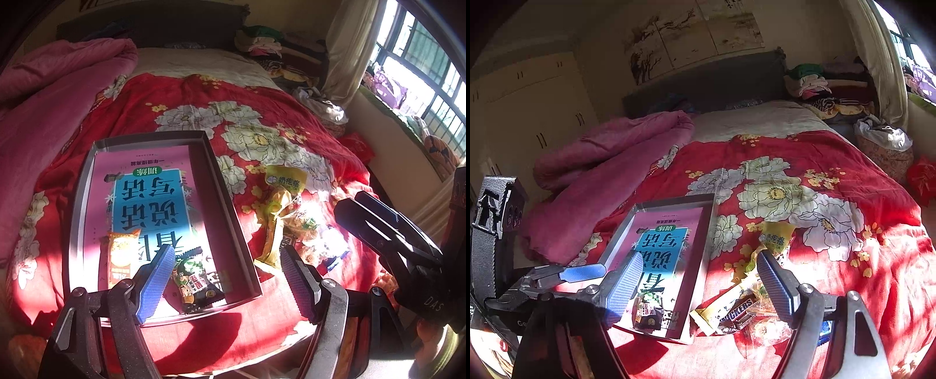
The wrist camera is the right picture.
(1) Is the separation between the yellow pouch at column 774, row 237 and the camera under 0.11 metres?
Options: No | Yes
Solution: No
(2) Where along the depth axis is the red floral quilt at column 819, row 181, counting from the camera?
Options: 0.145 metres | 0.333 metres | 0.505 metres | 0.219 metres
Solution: 0.333 metres
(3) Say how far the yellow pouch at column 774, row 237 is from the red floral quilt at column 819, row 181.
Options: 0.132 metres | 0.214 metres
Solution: 0.214 metres
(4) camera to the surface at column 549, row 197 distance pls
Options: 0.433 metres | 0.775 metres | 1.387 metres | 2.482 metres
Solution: 0.775 metres
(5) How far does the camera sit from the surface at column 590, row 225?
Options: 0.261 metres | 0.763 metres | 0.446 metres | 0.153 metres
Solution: 0.446 metres
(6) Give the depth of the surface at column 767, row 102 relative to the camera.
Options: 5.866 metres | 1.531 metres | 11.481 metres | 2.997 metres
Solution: 1.531 metres
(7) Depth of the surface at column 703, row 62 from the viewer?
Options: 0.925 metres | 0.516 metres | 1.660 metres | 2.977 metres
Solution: 1.660 metres
